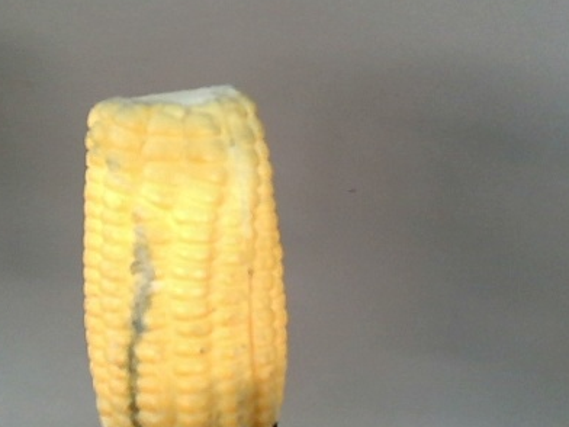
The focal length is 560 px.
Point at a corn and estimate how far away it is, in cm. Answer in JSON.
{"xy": [185, 307], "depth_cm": 11.0}
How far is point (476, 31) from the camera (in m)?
0.309
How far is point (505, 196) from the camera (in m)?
0.355
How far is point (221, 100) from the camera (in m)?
0.116
